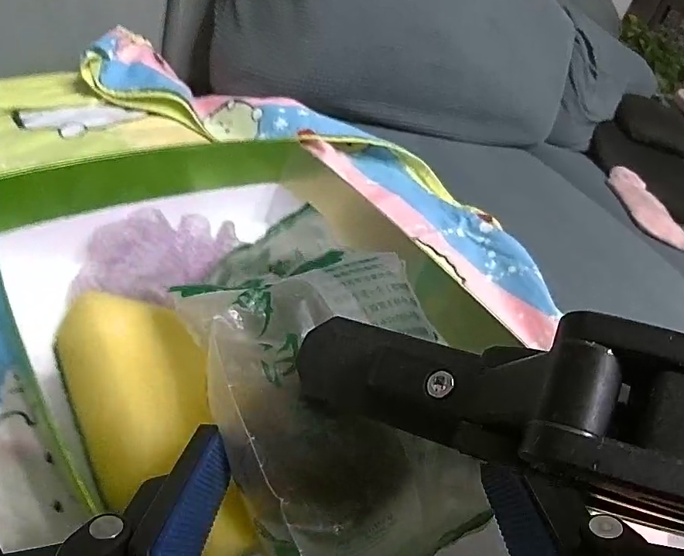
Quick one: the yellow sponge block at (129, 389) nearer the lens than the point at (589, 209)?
yep
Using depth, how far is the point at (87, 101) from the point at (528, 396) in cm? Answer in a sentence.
It's about 51.6 cm.
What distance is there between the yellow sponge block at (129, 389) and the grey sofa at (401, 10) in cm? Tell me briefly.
~54.7 cm
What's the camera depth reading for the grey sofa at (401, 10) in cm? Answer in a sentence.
That's 51.7 cm.
